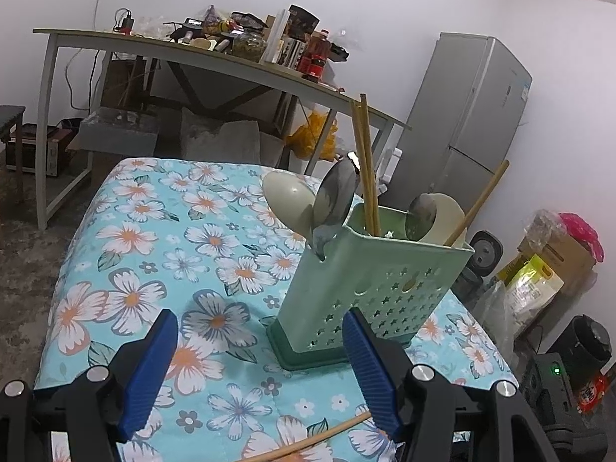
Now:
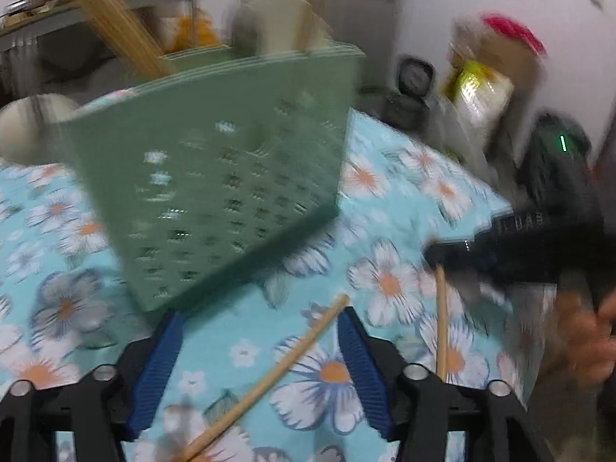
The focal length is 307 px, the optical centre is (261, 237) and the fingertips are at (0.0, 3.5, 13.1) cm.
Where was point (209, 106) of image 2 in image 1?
[405, 259]
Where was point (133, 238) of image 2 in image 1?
[332, 308]
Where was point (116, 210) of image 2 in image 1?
[337, 289]
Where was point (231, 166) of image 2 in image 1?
[391, 293]
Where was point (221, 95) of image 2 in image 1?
[412, 256]
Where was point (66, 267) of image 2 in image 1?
[223, 291]
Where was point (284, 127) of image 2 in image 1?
[421, 283]
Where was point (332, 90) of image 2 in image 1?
[449, 271]
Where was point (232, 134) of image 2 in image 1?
[403, 277]
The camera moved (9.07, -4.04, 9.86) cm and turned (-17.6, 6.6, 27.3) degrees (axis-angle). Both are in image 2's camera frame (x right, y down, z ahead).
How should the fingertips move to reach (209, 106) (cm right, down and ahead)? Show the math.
Match in image 1: (405, 259)
Lens distortion: too large to triangulate
Depth ~ 12.3 cm
Right of the camera ~ -2.3 cm
Down from the camera ~ -5.7 cm
From the fingertips = (right, down, depth) - fingertips = (-2.3, -5.7, 12.3) - (0.0, 3.5, 13.1) = (-2.3, -9.2, -0.8) cm
Between the fingers? no
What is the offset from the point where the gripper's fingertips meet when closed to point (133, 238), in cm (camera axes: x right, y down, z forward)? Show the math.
Match in image 1: (332, 308)
Lens distortion: too large to triangulate
Depth ~ 13.5 cm
Right of the camera ~ -6.0 cm
Down from the camera ~ 0.0 cm
From the fingertips = (right, down, depth) - fingertips = (-6.0, 0.0, 13.5) - (0.0, 3.5, 13.1) = (-6.0, -3.5, 0.4) cm
Between the fingers? no
